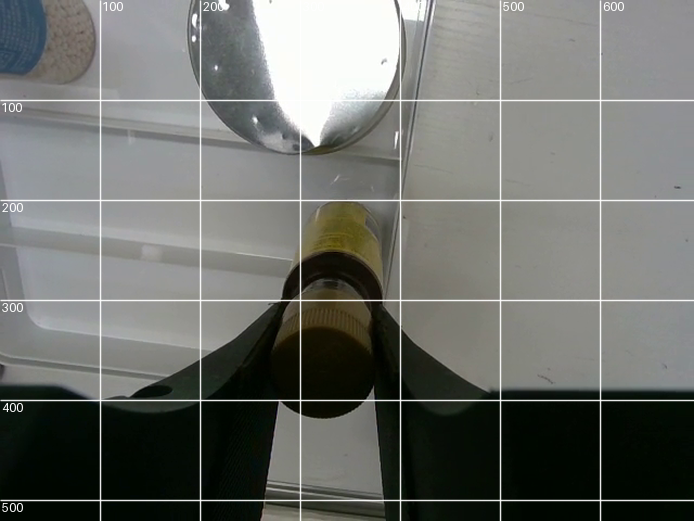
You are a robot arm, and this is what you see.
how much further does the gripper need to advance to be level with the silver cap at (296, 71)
about 29 millimeters
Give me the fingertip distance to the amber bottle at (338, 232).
about 38 millimeters
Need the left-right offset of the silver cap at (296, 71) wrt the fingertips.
left 7 millimeters
